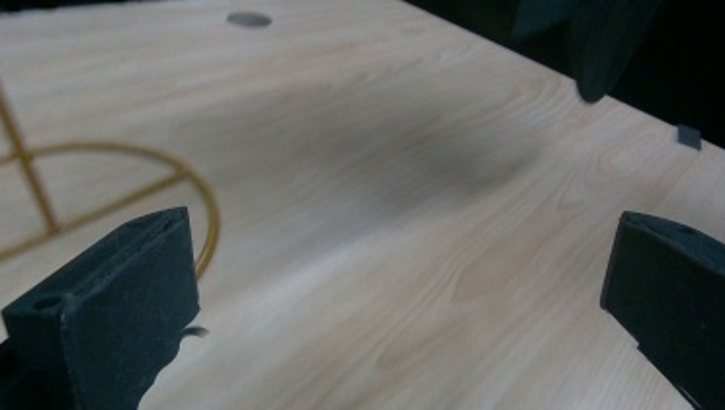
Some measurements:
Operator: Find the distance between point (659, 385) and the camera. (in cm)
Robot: That's 20.5 cm.
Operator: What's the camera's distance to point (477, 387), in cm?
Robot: Maybe 19.1 cm.
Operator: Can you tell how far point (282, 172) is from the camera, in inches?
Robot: Depth: 11.3 in.
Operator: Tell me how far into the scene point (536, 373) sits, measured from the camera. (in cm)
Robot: Close to 20.0 cm.
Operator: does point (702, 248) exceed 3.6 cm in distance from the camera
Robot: Yes.
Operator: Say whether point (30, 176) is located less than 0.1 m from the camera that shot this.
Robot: No.
